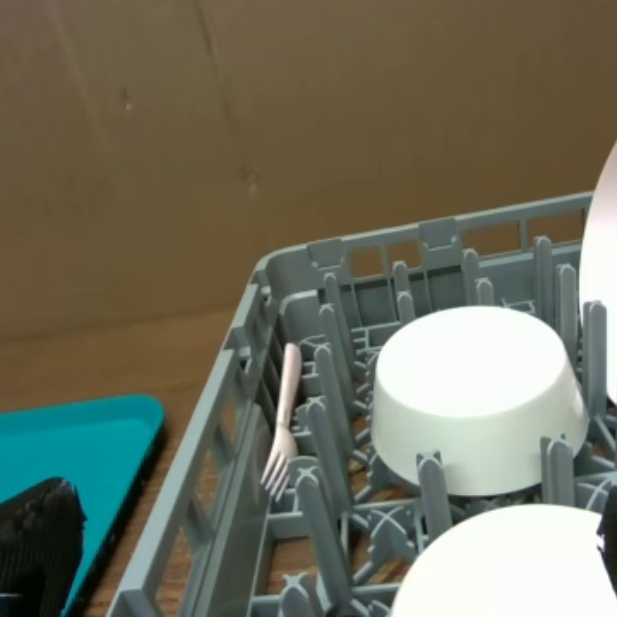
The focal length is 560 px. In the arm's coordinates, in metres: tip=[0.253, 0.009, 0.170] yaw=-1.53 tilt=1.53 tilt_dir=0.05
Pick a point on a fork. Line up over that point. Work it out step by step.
Fork: at (283, 451)
Spot straight below the gripper: below the picture
Offset right in the picture ≈ -0.069 m
Offset up in the picture ≈ 0.202 m
Picture right, in the arm's axes = (cos(yaw), sin(yaw)) = (cos(-1.53), sin(-1.53)) = (0.041, -0.999)
Picture up, in the arm's axes = (-sin(yaw), cos(yaw)) = (0.999, 0.041)
Move = offset right × picture right + offset up × picture up = -0.069 × (0.041, -0.999) + 0.202 × (0.999, 0.041) = (0.199, 0.077) m
Goal = tip + move = (0.253, 0.009) + (0.199, 0.077) = (0.452, 0.086) m
Distance to move = √(0.199² + 0.077²) = 0.213 m
Lined up already (within 0.02 m)? 0.213 ≥ 0.02, so no
